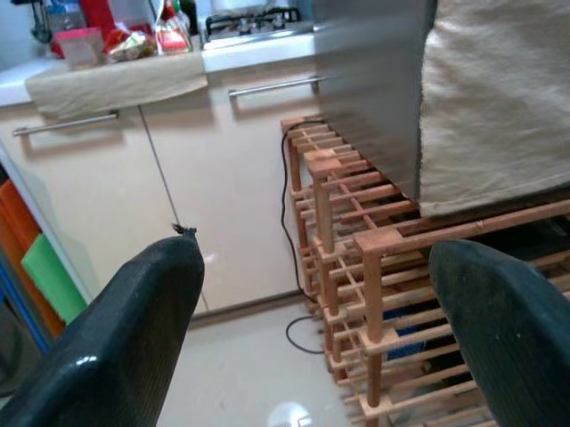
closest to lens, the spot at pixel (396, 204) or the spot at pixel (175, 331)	the spot at pixel (175, 331)
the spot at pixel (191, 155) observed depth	0.81 metres
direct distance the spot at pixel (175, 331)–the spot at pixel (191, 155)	0.77 metres
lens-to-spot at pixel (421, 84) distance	0.34 metres
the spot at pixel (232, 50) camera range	0.72 metres
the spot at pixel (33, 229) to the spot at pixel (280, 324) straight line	0.69 metres
